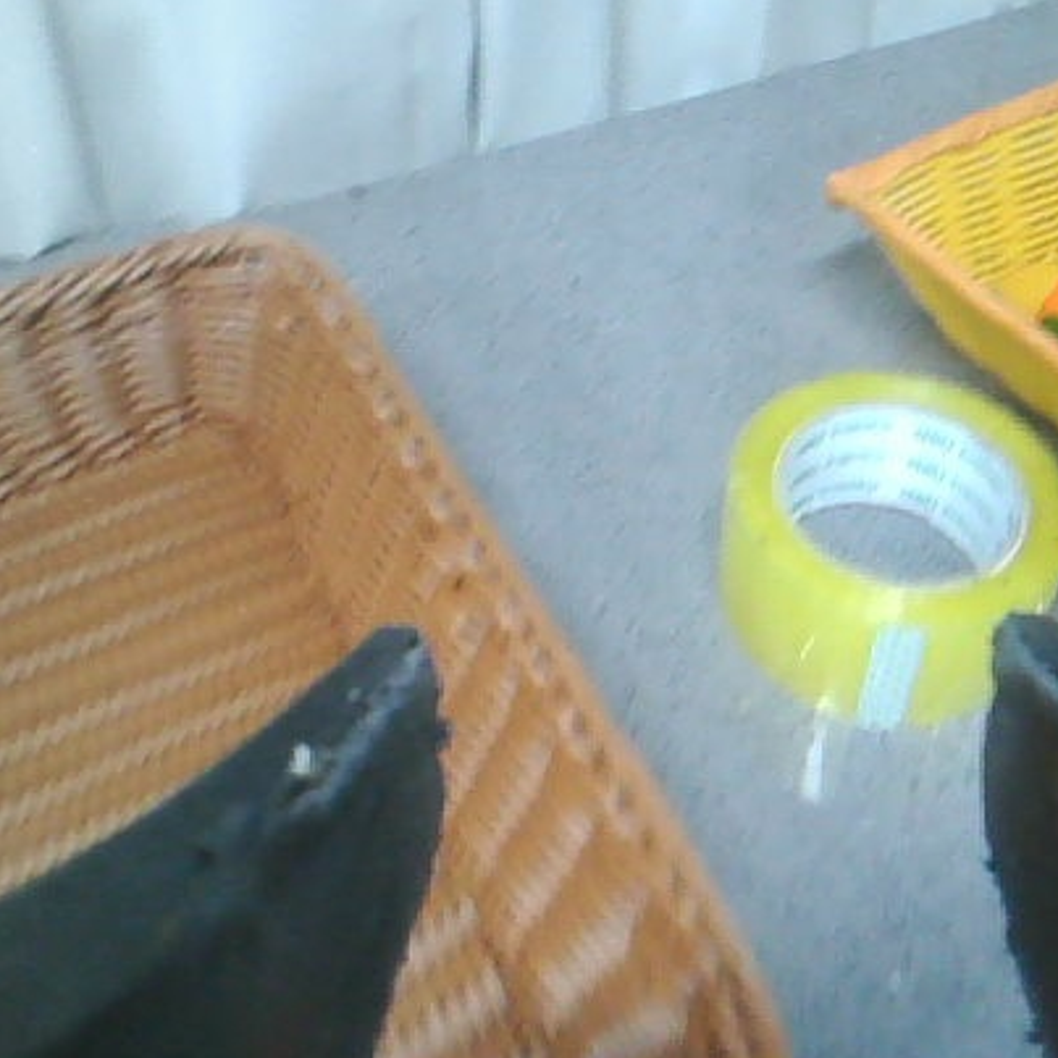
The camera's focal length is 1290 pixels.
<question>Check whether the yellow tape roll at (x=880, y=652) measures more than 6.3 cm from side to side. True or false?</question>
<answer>true</answer>
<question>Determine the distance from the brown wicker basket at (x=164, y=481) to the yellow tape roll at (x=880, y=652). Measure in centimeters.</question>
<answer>24.0</answer>
